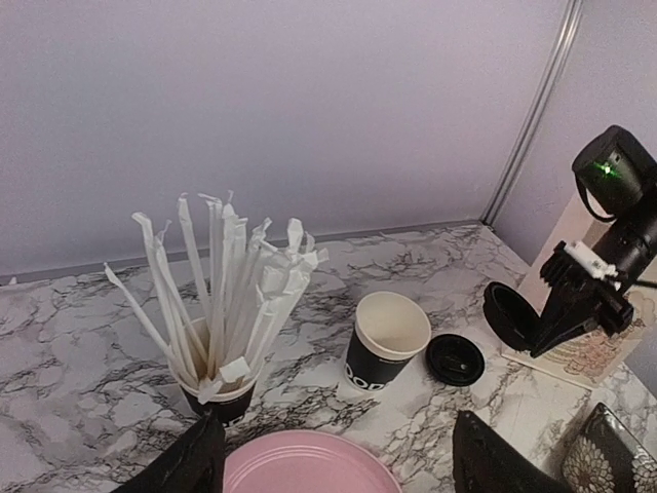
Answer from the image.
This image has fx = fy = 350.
The estimated depth of pixel (442, 57) from the camera is 21 inches.
Between pixel (557, 341) and pixel (313, 471), the nearer to the camera turns out to be pixel (557, 341).
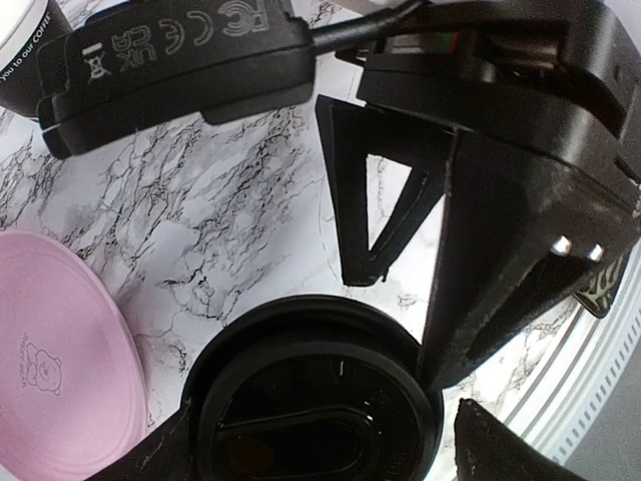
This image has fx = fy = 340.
The estimated depth of pixel (64, 401) from the camera is 7 inches.
Between pixel (391, 217) and pixel (429, 88), the nearer to the camera turns out to be pixel (429, 88).
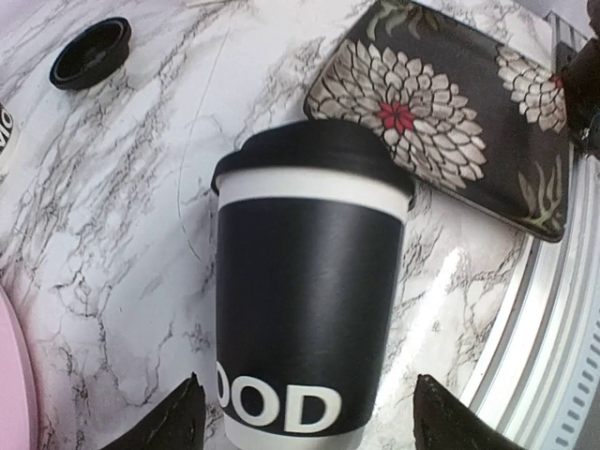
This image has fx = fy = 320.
The estimated depth of pixel (446, 99) from the camera is 8 inches.
Between pixel (350, 433) and pixel (216, 198), the nearer to the camera turns out to be pixel (350, 433).
